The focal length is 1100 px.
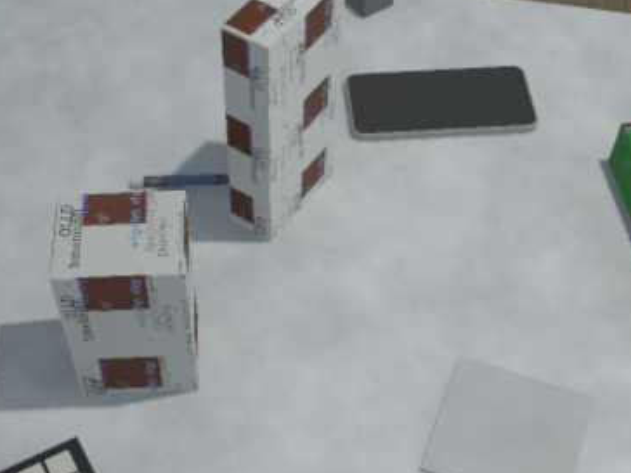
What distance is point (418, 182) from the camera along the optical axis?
86.4 centimetres

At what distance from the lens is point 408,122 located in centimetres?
89.3

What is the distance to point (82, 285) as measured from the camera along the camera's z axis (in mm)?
639

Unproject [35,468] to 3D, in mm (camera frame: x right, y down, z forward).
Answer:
(-177, 147, 681)

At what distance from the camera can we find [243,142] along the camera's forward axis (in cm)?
75.7

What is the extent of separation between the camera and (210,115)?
905mm

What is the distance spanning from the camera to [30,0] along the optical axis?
3.250 ft

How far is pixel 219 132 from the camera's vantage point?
2.930 feet

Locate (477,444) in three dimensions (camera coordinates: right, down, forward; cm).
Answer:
(10.5, 13.6, 71.6)

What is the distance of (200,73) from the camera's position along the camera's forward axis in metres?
0.936

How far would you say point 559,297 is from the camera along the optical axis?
31.42 inches

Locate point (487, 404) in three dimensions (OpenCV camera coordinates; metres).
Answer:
(0.115, 0.112, 0.736)
